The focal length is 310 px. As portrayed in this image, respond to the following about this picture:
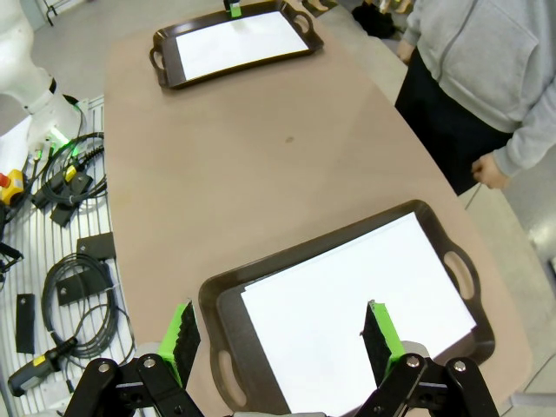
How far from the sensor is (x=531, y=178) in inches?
62.35

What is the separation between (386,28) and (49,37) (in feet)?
12.031

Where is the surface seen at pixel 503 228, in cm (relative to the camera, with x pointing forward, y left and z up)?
(144.7, -125.2, -5.5)

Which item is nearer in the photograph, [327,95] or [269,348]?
[269,348]

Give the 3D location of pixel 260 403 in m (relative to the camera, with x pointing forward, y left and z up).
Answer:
(0.383, 0.028, -0.257)

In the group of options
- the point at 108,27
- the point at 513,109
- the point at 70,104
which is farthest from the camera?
the point at 108,27

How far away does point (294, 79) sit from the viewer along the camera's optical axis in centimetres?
64.2

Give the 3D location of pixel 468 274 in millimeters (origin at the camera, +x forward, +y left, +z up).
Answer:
(443, -308, -93)

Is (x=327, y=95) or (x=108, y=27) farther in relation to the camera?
(x=108, y=27)

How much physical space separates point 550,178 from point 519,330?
1949 millimetres

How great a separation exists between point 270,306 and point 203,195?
0.221m

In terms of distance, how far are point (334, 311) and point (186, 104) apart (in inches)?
19.80

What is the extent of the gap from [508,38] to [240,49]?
0.599m

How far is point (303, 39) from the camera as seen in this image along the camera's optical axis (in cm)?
69.8

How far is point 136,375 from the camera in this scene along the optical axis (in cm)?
9.1

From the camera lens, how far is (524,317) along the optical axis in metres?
1.235

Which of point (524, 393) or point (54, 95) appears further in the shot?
point (524, 393)

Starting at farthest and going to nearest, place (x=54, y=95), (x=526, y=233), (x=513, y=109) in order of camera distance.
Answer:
(x=526, y=233), (x=54, y=95), (x=513, y=109)

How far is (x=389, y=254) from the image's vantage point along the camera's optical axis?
468 millimetres

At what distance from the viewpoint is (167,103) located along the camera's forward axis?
0.624 m

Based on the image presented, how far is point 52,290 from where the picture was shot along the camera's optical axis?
0.595 m

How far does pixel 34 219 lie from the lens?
0.671 m

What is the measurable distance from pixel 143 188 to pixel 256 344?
34.1 cm
